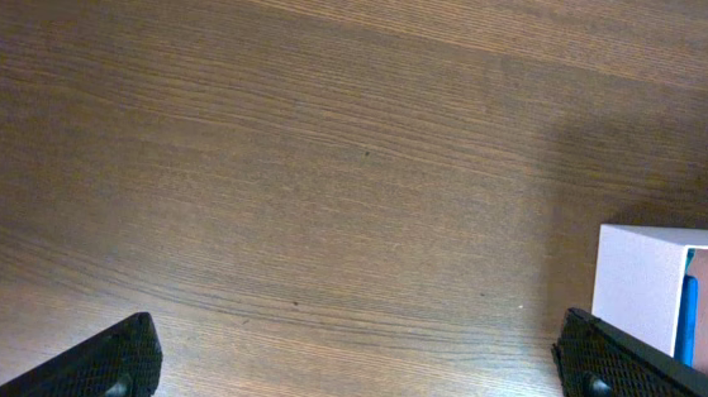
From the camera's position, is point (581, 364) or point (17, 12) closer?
point (581, 364)

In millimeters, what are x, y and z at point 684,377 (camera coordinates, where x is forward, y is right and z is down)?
(62, 51, 28)

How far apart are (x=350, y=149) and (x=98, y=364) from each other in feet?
0.950

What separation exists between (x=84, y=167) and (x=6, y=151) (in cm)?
6.8

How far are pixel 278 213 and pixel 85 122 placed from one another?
182mm

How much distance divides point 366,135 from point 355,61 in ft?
0.210

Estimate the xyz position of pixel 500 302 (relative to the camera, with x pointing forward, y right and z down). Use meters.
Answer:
(0.363, 0.130, 0.092)

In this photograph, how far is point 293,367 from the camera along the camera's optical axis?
14.56 inches

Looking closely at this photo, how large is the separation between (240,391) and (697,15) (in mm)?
518

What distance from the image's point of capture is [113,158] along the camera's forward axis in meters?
0.355

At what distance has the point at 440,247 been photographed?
1.179ft

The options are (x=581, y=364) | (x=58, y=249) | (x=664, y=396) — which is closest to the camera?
(x=664, y=396)

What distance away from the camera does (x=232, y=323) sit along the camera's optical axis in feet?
1.203

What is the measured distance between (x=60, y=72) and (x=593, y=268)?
0.493 meters

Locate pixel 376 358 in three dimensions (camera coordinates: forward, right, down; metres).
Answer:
(0.369, 0.020, 0.142)

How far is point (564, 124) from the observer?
1.145ft

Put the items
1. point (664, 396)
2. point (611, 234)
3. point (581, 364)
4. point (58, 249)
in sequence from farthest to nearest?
point (58, 249) > point (611, 234) > point (581, 364) > point (664, 396)

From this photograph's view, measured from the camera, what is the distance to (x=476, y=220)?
1.171ft

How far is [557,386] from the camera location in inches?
14.53

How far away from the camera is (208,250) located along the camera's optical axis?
0.361 m

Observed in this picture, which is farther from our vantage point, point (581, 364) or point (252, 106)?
point (252, 106)

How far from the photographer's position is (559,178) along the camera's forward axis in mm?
353

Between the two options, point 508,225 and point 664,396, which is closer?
point 664,396
